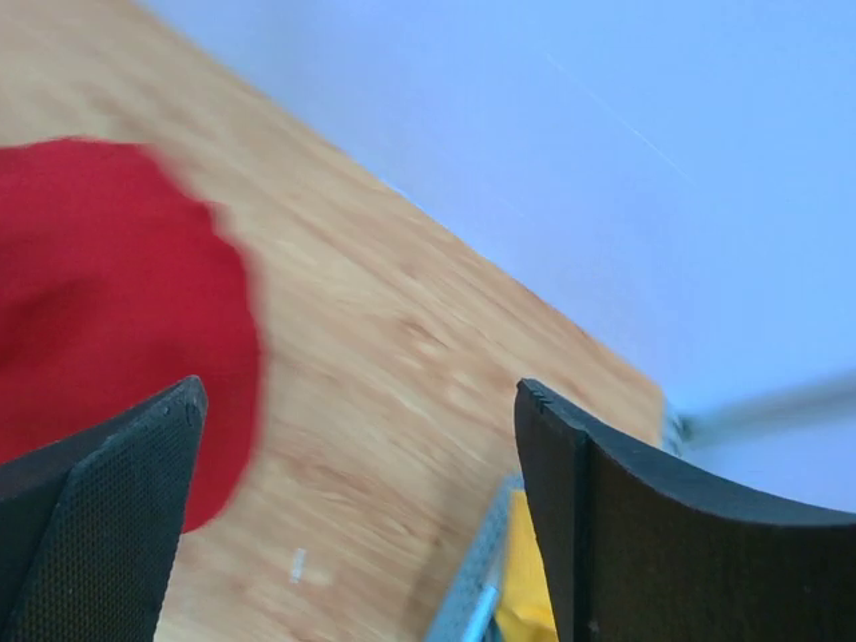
Is the statement 'the red hat at 60,297 is to the left of the gripper, as the camera sees it' false or true?
[a] false [b] true
Answer:
[b]
From the viewpoint of someone looking out from the camera, is the red hat at 60,297 on their left or right?
[a] right [b] left
Answer:
[b]
